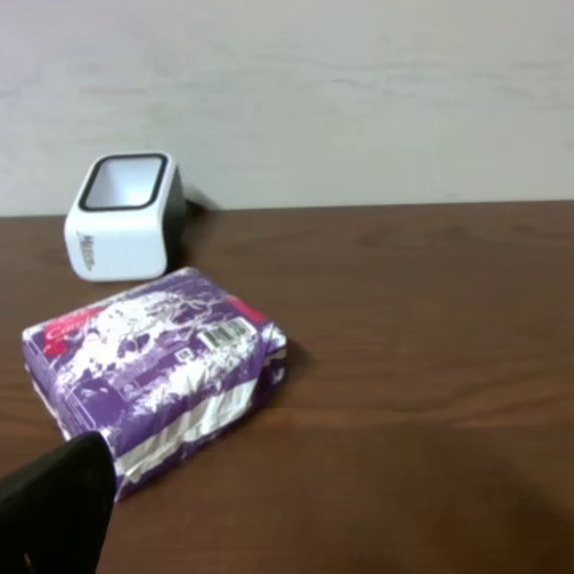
To approach the barcode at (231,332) from its side facing toward the gripper, should you come in from the left or right, in the camera's view?
Answer:
Right
After turning this image 90 degrees to the right, is the purple-and-white packet at (153,364) in the top or bottom half?
Answer:
Top
To drag the purple-and-white packet at (153,364) toward the middle of the image, which side of it do you hold, right or left?
Answer:
Right
